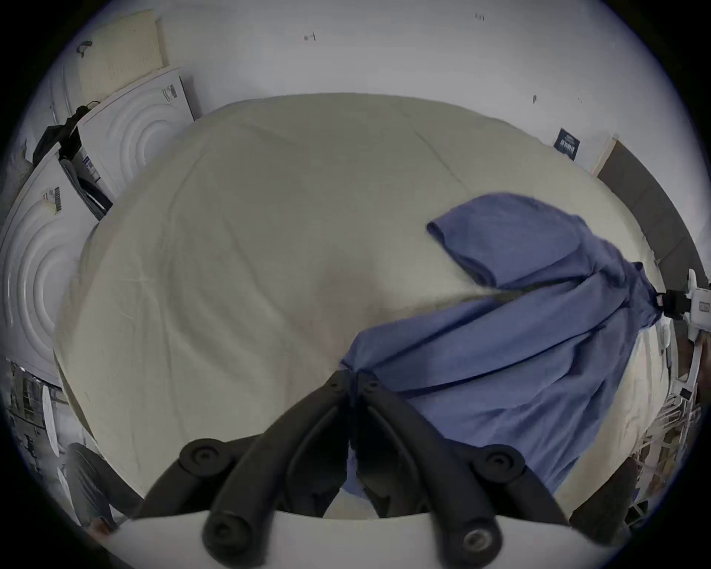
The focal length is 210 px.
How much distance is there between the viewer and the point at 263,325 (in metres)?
0.156

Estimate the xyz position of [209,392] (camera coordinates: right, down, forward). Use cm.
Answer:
(-11.8, 8.7, 12.8)

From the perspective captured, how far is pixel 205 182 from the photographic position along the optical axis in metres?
0.254

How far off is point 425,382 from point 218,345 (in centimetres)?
16.4

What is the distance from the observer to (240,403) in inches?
5.00

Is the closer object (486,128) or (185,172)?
(185,172)

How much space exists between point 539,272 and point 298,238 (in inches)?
9.96

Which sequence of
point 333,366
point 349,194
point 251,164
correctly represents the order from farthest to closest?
point 251,164 → point 349,194 → point 333,366

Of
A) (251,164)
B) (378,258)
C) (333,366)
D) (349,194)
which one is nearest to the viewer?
(333,366)

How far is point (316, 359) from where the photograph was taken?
14.5 centimetres

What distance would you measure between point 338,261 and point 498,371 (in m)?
0.162

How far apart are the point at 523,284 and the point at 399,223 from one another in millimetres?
143

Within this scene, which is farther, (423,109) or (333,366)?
(423,109)

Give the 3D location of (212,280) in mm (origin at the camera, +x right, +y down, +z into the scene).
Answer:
(-140, -5, 174)

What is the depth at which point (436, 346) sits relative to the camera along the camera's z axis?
0.441ft

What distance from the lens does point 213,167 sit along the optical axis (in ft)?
0.913

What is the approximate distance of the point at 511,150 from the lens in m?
0.358

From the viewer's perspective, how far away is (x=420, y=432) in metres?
0.058

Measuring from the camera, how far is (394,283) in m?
0.173

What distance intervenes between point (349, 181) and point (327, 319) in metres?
0.172

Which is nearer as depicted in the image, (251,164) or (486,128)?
(251,164)

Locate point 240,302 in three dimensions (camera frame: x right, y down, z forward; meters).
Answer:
(-0.100, 0.015, 0.164)

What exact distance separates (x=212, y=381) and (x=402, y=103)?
78.4cm
